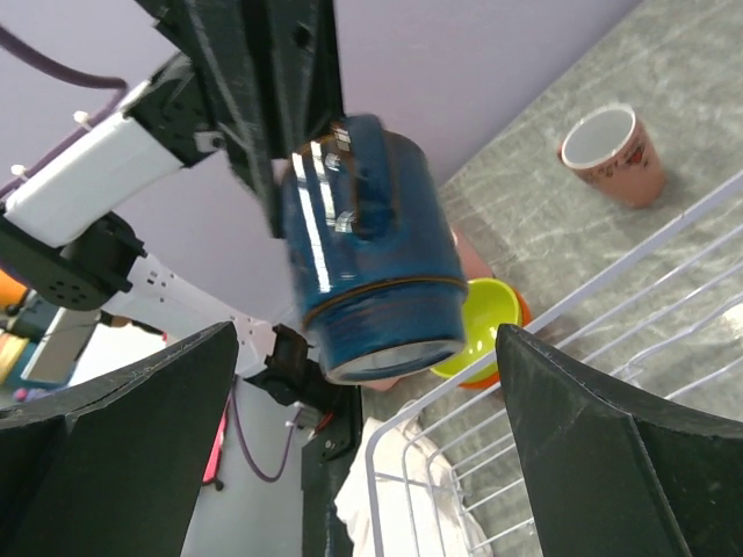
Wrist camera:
Is the rack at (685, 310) left or right of the gripper, and by how much in cm? Count right as positive.
+25.4

How far is the lime-green bowl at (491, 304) laterally from where the fingertips are in cm? Positive means right.
+11.9

Tell me whether the jaws would still fall short of the lime-green bowl once pushed 41 cm along their axis.
no

Still short of the rack after the jaws advance 7.2 cm straight ahead?
yes

